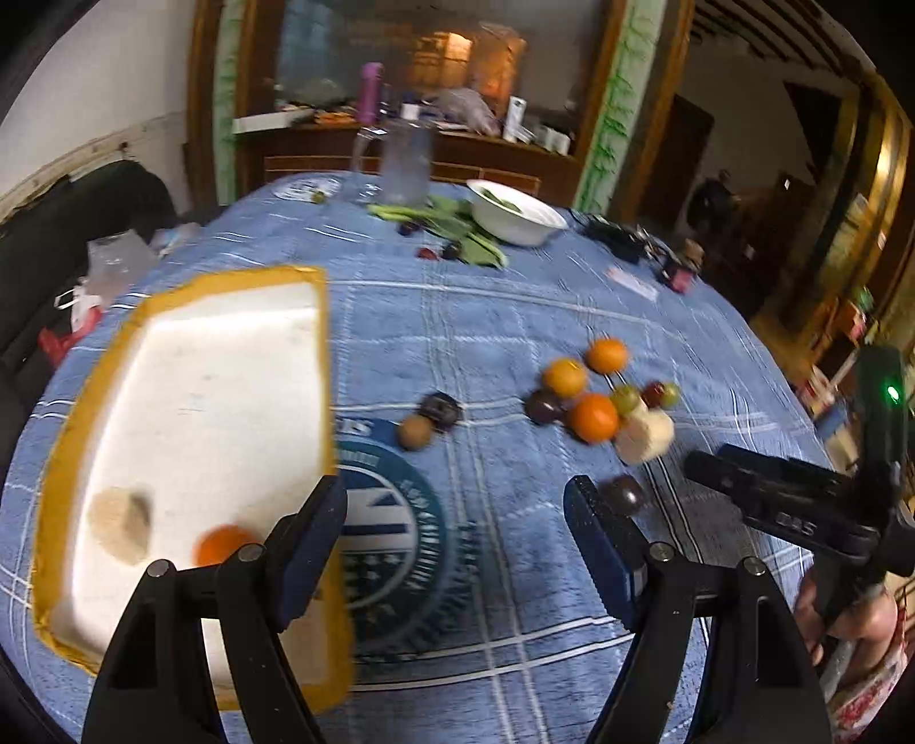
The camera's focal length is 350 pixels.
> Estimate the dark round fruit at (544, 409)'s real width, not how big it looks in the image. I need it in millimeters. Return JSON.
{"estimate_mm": 25}
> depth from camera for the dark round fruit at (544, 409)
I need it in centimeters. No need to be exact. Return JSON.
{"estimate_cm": 23}
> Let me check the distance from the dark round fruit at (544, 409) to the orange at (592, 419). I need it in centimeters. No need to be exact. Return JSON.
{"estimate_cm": 3}
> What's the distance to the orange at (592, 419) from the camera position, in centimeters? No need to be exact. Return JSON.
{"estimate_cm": 22}
